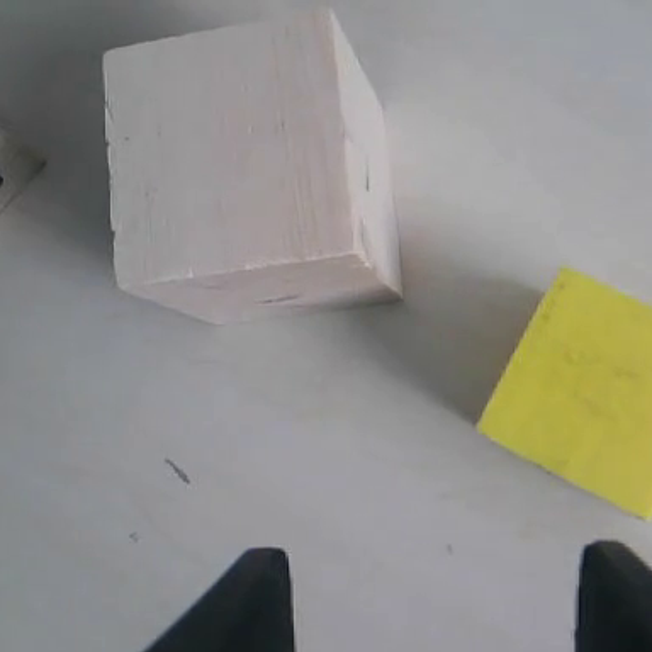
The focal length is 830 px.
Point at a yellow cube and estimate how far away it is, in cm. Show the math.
Position in the image: (603, 398)
Edges: (562, 476), (649, 306)
Span in the image = √((649 − 562)² + (476 − 306)²) = 191 px
Physical span ≈ 5.9 cm
Distance = focal length × physical span / span in the image = 830 × 5.9 / 191 = 25.6 cm
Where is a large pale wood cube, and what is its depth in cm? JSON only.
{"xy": [252, 199], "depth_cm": 26.3}
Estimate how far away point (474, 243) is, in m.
0.332
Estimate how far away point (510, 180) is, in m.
0.331
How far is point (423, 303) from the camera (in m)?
0.334
